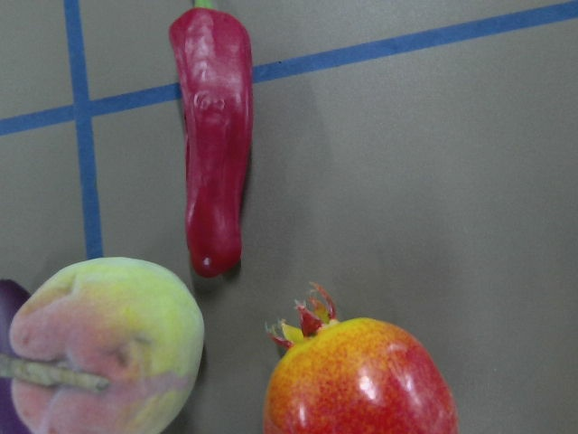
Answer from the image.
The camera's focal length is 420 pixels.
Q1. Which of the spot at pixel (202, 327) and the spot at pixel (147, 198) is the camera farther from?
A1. spot at pixel (147, 198)

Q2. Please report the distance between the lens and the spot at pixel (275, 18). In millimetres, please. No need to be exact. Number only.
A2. 243

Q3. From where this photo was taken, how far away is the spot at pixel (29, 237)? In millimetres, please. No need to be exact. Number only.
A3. 241

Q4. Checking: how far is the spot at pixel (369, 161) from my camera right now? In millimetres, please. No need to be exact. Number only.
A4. 227

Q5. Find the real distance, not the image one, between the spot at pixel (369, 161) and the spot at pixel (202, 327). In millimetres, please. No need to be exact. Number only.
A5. 122

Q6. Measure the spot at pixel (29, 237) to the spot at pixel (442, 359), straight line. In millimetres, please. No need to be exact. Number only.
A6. 237

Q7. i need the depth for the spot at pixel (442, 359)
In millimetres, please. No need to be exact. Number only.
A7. 210

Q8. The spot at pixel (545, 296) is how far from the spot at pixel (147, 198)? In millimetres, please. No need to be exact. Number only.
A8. 217

